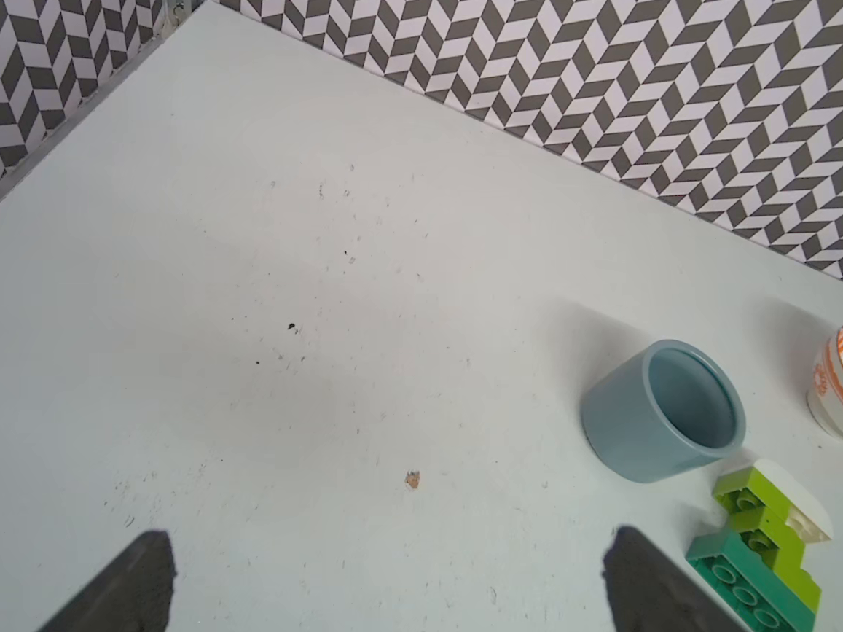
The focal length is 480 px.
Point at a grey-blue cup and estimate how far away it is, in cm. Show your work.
Position in the image: (659, 414)
Endpoints: (600, 459), (725, 376)
Size in the image = √((725 − 600)² + (459 − 376)²) = 150 px
Actual size ≈ 10.1 cm
Distance = focal length × actual size / size in the image = 480 × 10.1 / 150 = 32.3 cm
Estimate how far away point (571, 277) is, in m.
0.462
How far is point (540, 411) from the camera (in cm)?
37.1
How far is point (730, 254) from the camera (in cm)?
55.3
